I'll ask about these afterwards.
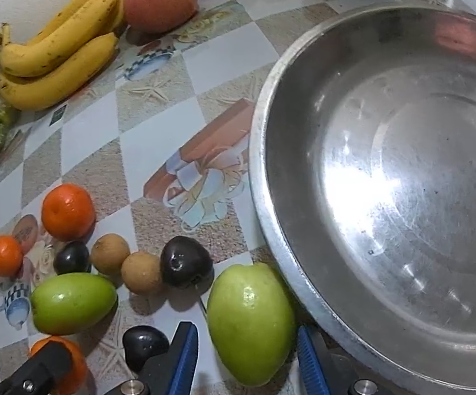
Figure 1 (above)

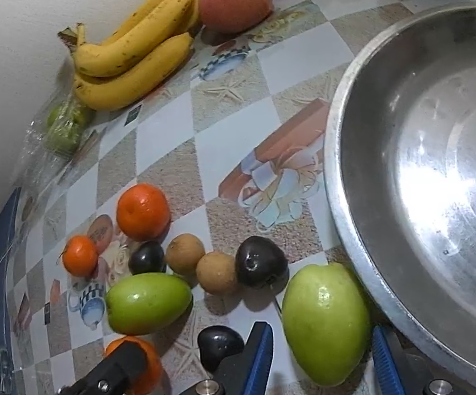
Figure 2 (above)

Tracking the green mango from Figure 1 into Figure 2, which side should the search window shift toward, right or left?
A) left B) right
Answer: B
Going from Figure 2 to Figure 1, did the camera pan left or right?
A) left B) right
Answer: B
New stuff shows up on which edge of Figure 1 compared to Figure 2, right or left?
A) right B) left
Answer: A
